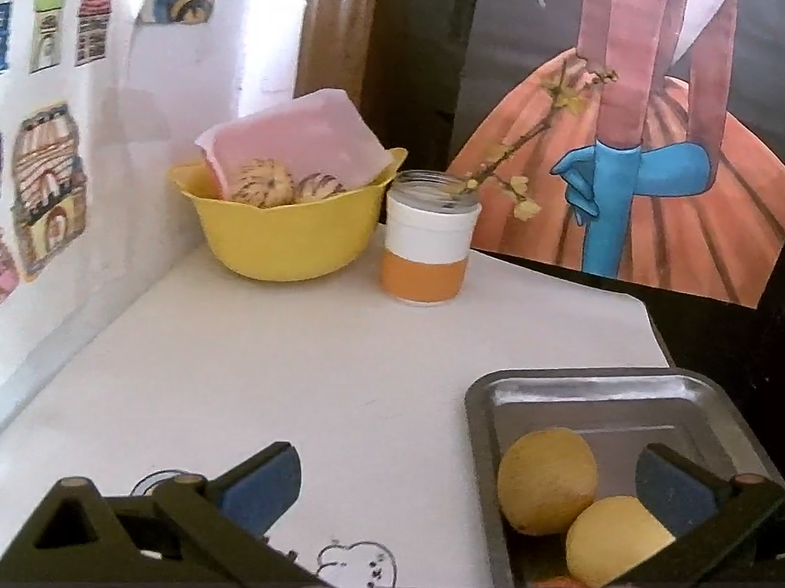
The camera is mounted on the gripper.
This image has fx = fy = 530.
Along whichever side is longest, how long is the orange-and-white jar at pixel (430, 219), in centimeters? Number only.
12.0
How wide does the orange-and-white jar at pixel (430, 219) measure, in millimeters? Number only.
75
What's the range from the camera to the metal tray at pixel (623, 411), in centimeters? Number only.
37.4
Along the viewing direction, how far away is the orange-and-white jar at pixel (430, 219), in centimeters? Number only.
43.5
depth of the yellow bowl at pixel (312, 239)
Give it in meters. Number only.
0.420
